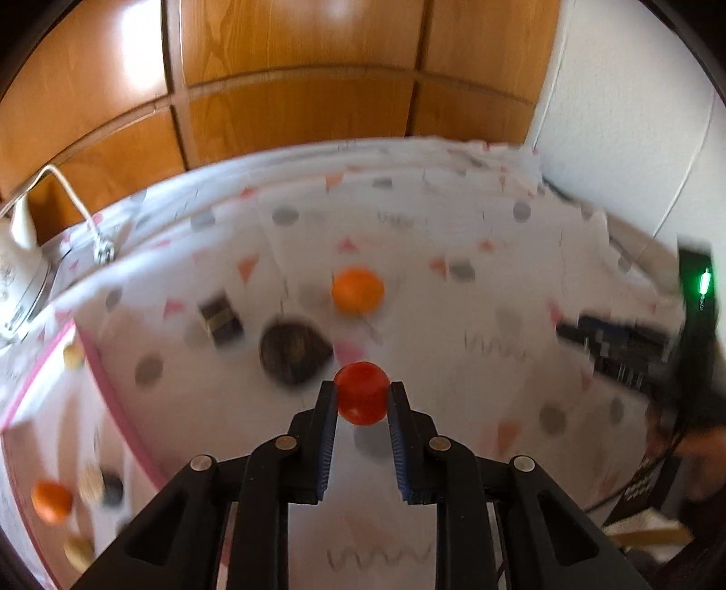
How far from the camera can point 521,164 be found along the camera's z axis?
0.442 meters

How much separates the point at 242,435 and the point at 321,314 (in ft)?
0.376

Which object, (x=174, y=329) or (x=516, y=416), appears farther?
(x=174, y=329)

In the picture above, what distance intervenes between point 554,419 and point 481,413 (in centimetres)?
7.2

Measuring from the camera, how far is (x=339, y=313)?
0.230m

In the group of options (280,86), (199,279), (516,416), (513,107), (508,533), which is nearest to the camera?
(508,533)

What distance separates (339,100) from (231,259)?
31.3 centimetres

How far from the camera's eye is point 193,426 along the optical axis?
159 mm

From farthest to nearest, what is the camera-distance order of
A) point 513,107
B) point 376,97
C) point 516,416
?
point 513,107, point 376,97, point 516,416

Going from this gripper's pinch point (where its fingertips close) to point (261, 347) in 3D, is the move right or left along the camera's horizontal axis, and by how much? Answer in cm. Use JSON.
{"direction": "left", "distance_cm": 6.5}

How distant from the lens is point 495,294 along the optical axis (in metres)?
0.258

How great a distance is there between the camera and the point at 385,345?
215 mm

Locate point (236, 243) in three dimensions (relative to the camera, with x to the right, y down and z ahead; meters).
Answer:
(-0.132, -0.077, 0.270)

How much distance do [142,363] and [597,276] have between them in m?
0.565

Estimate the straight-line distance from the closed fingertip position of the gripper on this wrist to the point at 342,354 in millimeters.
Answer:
78

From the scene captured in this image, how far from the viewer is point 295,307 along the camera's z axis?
23.1 cm

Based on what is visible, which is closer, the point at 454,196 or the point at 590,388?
the point at 590,388

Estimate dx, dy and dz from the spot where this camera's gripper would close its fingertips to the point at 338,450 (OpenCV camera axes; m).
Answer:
(-0.014, 0.051, 0.034)

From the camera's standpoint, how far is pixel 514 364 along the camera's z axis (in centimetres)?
21.1

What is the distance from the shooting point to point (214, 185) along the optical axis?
0.322 metres

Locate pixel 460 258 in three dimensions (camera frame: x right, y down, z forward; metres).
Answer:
(0.109, -0.063, 0.286)

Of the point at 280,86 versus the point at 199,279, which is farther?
the point at 280,86

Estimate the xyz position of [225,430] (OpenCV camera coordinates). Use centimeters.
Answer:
(-9.1, 7.7, 16.2)

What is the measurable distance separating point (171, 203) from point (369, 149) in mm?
324

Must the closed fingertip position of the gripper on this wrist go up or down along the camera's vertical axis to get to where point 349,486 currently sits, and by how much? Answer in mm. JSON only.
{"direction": "down", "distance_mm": 70}

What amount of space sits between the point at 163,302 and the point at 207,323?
9.0 cm

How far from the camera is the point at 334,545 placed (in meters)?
0.125
